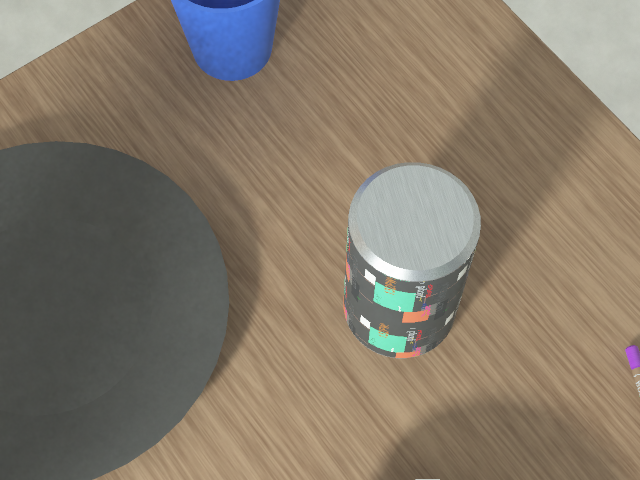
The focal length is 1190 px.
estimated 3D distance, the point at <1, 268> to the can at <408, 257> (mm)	264
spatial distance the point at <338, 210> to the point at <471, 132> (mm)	101
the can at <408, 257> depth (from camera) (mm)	578
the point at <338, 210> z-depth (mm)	725
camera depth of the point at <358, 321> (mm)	661
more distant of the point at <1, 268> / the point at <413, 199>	point at <1, 268>
